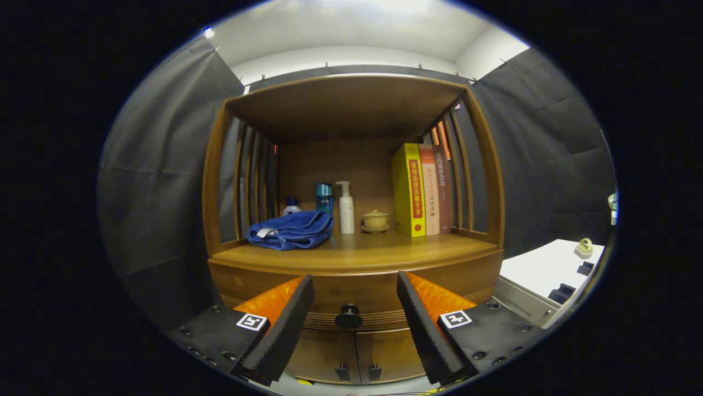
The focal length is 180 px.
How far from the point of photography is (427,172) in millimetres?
454

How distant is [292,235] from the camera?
0.368m

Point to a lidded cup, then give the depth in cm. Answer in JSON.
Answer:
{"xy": [375, 220], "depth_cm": 54.0}

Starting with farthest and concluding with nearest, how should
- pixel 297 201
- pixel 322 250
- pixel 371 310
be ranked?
pixel 297 201 > pixel 322 250 > pixel 371 310

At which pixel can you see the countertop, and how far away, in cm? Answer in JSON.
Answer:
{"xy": [362, 254], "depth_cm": 32.5}

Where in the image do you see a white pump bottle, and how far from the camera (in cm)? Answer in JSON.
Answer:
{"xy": [346, 209], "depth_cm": 57.3}

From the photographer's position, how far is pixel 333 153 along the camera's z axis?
64.5cm

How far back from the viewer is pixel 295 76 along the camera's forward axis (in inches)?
42.62

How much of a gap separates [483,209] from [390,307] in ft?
3.364

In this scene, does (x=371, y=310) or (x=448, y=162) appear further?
(x=448, y=162)

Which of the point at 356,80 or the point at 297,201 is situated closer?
the point at 356,80

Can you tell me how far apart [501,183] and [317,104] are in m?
0.466

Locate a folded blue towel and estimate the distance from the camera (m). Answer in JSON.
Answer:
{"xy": [291, 230], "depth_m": 0.382}

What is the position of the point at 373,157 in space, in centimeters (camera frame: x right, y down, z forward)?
(6.4, -20.3, 64.0)

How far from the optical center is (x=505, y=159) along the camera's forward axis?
92.1 cm

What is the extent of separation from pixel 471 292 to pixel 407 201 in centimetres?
31.5

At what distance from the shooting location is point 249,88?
1111 mm

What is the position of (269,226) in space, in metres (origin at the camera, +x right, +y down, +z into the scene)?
(-0.208, 0.058, 0.397)

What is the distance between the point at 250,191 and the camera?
0.446m

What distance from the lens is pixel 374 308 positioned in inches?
9.58

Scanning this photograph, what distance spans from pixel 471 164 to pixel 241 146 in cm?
120.1

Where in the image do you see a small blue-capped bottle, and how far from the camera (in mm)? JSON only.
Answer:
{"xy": [291, 207], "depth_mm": 579}

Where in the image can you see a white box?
[549, 275]
